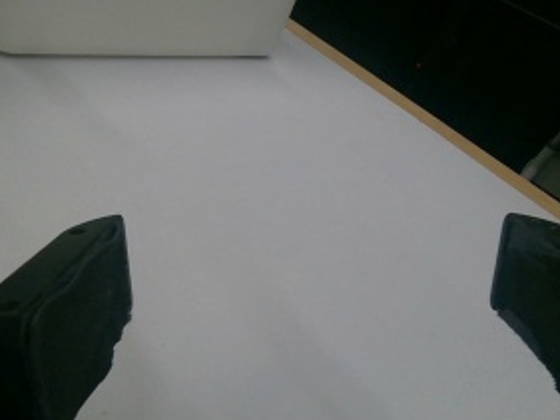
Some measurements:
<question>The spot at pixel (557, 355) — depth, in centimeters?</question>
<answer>~8.0 cm</answer>
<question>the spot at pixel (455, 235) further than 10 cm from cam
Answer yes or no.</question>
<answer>Yes</answer>
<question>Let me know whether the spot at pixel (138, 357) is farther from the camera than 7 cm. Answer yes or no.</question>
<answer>Yes</answer>
